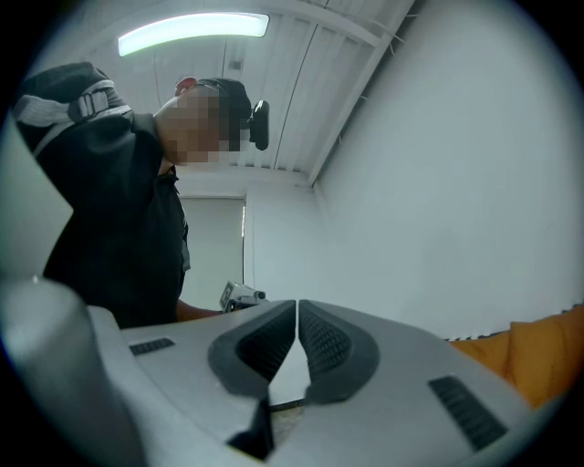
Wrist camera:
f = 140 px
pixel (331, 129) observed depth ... 1.31 m
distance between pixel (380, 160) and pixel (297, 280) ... 1.37 m
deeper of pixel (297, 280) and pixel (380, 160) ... Pixel (297, 280)
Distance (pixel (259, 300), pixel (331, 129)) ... 1.74 m
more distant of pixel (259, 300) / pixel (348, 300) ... Pixel (348, 300)
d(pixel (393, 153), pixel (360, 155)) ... 0.41 m
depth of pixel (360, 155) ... 1.21 m
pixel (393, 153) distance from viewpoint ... 0.86 m
